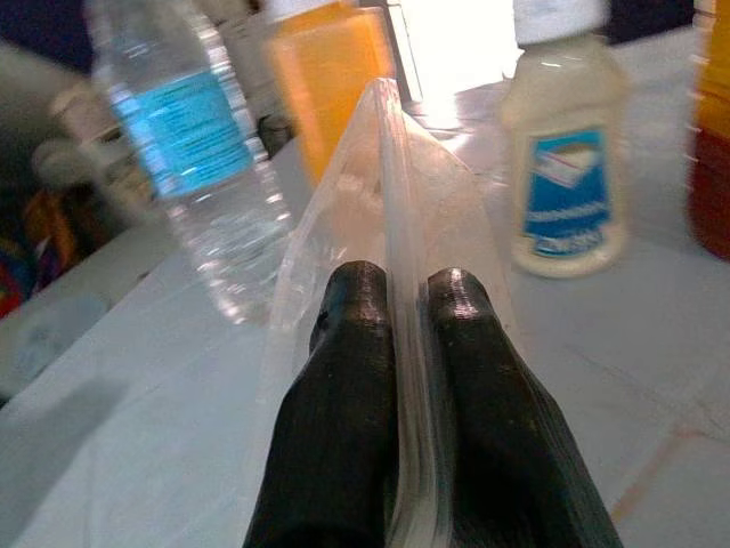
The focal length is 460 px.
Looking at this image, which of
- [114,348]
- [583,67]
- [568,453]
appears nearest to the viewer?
[568,453]

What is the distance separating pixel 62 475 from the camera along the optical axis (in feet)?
0.715

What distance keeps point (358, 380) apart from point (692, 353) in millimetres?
173

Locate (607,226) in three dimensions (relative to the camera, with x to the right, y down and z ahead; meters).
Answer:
(0.109, -0.019, 0.206)

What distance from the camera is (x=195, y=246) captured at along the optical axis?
25.1 cm

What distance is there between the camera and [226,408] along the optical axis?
224 millimetres

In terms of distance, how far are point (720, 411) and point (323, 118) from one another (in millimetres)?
181

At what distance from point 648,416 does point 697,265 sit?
3.79 inches

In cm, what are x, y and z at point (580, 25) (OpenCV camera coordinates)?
(8.1, -9.1, 17.2)

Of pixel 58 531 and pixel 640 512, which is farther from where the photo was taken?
pixel 58 531

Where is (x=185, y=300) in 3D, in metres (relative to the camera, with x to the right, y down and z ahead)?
(-0.130, 0.024, 0.331)

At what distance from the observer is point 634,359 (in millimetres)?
181

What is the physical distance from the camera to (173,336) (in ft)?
0.964

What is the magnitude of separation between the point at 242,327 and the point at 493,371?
234mm

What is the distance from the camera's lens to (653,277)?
0.216m

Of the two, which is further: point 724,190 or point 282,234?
point 282,234

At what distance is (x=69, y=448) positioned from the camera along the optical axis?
0.765 ft

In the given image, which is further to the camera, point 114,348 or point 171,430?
point 114,348

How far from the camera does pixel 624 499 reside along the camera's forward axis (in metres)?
0.140

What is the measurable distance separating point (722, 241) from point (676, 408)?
90mm

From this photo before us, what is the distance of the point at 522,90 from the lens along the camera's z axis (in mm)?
187

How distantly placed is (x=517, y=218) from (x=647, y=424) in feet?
0.338

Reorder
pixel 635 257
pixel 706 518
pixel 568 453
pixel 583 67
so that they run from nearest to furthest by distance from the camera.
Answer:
pixel 568 453, pixel 706 518, pixel 583 67, pixel 635 257
